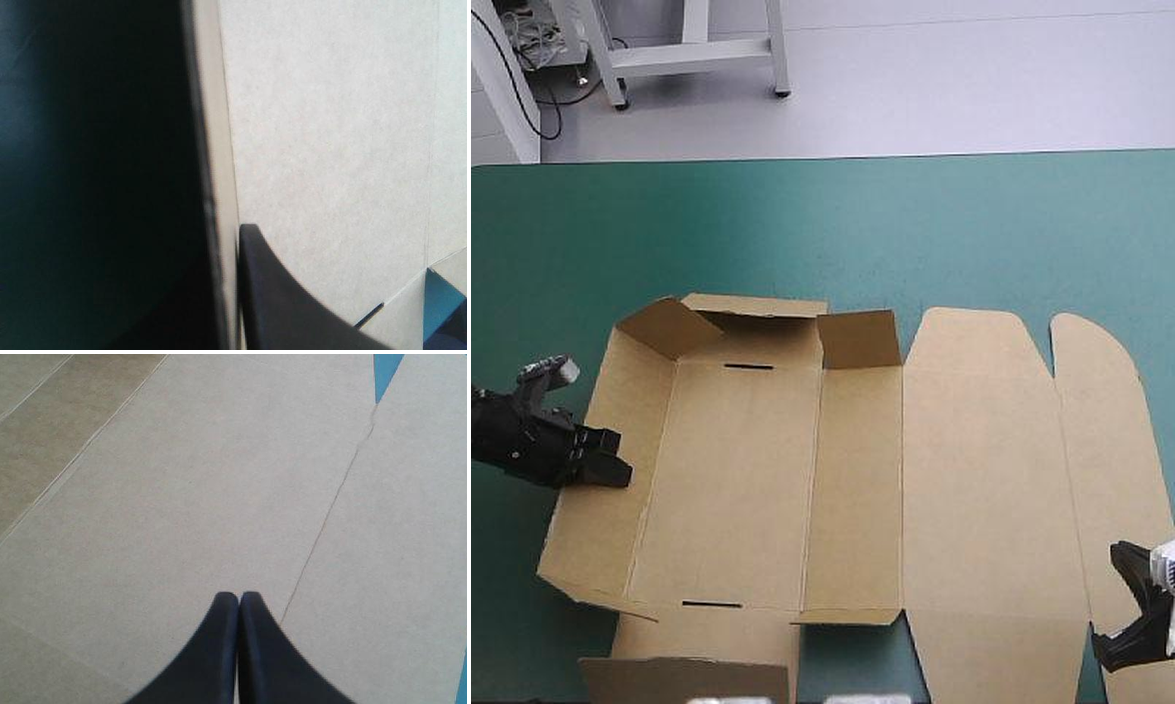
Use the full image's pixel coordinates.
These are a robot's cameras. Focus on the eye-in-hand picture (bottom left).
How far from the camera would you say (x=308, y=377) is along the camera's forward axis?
0.355 m

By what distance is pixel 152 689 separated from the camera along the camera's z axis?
0.236 feet

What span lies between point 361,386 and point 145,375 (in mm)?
188

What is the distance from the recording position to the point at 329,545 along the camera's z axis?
10.65 inches

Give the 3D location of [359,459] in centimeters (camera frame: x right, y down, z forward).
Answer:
(9.5, -5.2, 30.7)

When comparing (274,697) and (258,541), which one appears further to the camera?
(258,541)

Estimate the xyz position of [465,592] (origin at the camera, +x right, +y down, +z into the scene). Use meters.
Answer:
(0.140, 0.038, 0.252)

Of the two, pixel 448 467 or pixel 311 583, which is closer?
pixel 311 583

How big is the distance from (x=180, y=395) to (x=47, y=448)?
11.5cm

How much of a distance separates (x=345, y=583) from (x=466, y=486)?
0.120m

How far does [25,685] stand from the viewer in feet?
0.760

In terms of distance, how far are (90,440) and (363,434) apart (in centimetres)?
21.5

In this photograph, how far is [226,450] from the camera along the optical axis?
0.313m

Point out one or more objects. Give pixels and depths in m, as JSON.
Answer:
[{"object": "flat board", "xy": [177, 483], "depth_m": 0.298}]

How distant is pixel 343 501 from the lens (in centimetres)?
28.8

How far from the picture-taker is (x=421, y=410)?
0.331 m

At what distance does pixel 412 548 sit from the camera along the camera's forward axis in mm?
267
